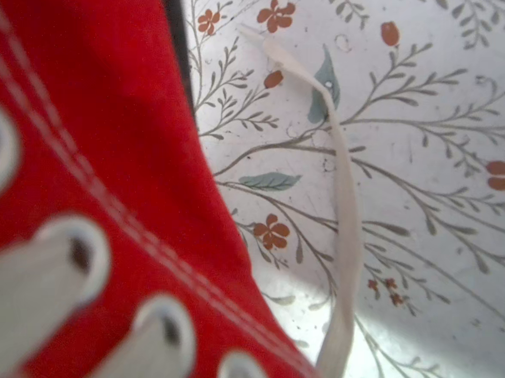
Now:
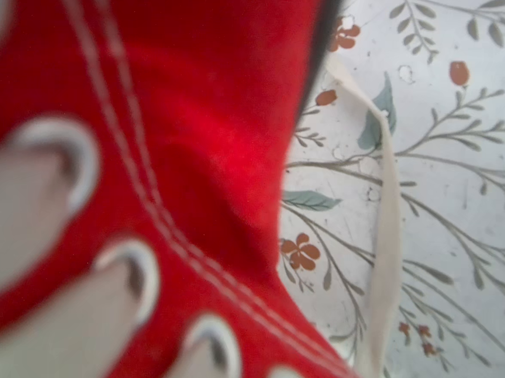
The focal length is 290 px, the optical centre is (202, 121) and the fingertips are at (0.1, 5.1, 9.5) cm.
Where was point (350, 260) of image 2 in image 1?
[317, 231]
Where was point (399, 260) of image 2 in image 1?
[359, 222]
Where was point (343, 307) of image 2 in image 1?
[317, 276]
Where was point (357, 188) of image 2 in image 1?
[313, 162]
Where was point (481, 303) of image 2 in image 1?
[436, 247]
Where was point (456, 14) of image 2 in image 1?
out of view
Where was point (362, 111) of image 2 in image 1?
[307, 86]
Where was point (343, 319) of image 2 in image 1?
[319, 287]
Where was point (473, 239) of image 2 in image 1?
[421, 190]
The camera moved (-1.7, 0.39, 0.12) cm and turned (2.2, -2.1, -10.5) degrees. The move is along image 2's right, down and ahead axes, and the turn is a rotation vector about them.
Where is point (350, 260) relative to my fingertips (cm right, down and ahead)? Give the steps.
In image 1: (317, 231)
Lens distortion: small
Corrected for the turn = (317, 231) rotated by (-2.2, 2.1, 10.5) degrees = (308, 266)
Disparity in x = 308 - 350 = -42 px
Pixels from centre = 308 - 202 = 106 px
Depth = (focal length * move right - pixels from centre * move ahead) / disparity = (290 * (-1.7) - 106 * 0.12) / (-42) = (-493 - 12.72) / (-42) = -505.72 / (-42) = 12.0 cm
Right of the camera ~ 6.2 cm
Down from the camera ~ 5.4 cm
From the fingertips = (right, down, depth) - fingertips = (6.2, 5.4, 12.0) - (0.1, 5.1, 9.5) = (6.1, 0.3, 2.5) cm
Between the fingers? no
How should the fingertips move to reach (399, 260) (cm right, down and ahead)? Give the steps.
In image 1: (359, 222)
Lens distortion: small
Corrected for the turn = (359, 222) rotated by (-2.2, 2.1, 10.5) degrees = (353, 266)
Disparity in x = 353 - 399 = -46 px
Pixels from centre = 353 - 202 = 151 px
Depth = (focal length * move right - pixels from centre * move ahead) / disparity = (290 * (-1.7) - 151 * 0.12) / (-46) = (-493 - 18.12) / (-46) = -511.12 / (-46) = 11.1 cm
Right of the camera ~ 7.6 cm
Down from the camera ~ 5.0 cm
From the fingertips = (right, down, depth) - fingertips = (7.6, 5.0, 11.1) - (0.1, 5.1, 9.5) = (7.5, -0.1, 1.6) cm
Between the fingers? no
